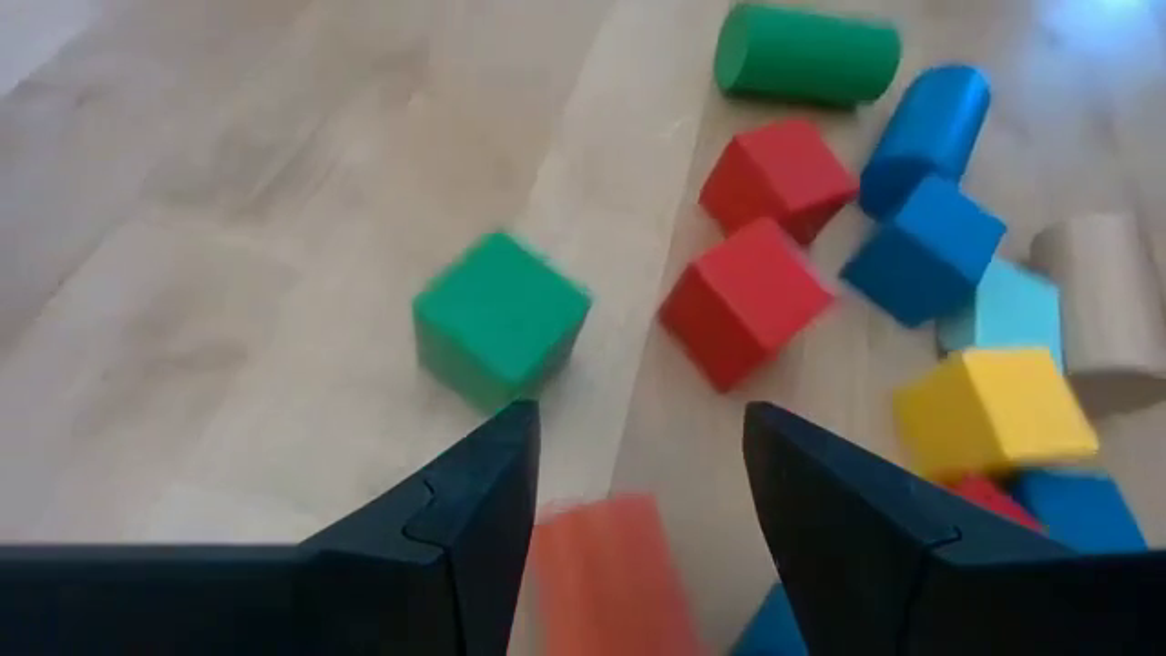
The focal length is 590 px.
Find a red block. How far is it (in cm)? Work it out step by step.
Location: (611, 569)
Edges: (536, 587), (676, 572)
Span in pixels = sqrt((676 - 536)^2 + (587 - 572)^2) = 141 px
True span ≈ 2.8 cm
Depth = focal length * true span / span in pixels = 590 * 2.8 / 141 = 11.7 cm
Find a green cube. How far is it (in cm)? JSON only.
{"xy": [500, 314], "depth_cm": 12.9}
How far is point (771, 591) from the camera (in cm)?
13.9
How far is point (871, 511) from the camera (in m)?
0.066
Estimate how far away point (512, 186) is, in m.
0.183
